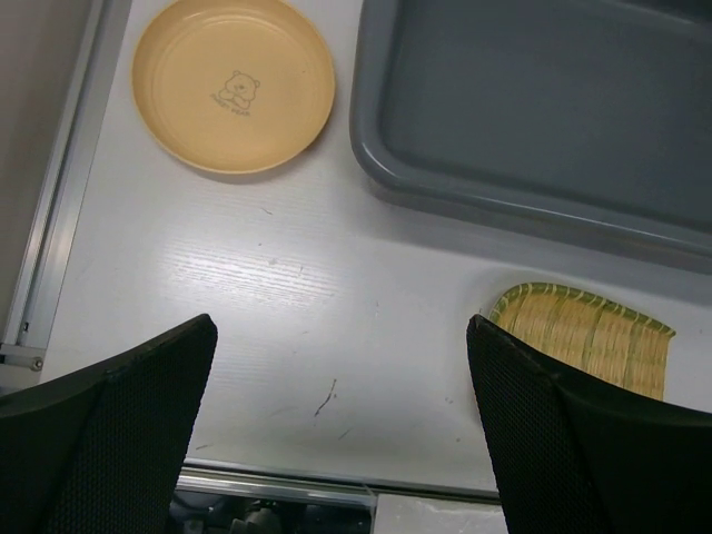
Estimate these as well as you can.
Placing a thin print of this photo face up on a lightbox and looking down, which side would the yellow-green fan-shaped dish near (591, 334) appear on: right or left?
Right
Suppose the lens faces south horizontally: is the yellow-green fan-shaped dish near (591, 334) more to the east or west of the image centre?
West
